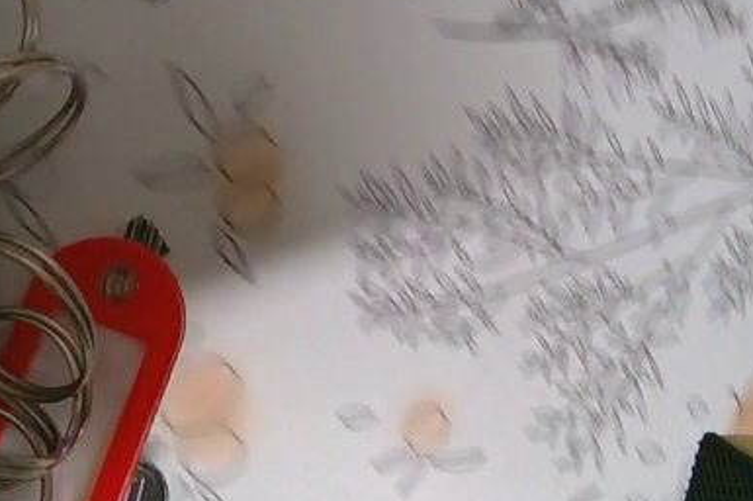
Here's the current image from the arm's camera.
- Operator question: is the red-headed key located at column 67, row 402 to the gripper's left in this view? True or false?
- true
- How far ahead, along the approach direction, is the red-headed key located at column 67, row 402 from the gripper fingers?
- I'd say 0.9 cm.
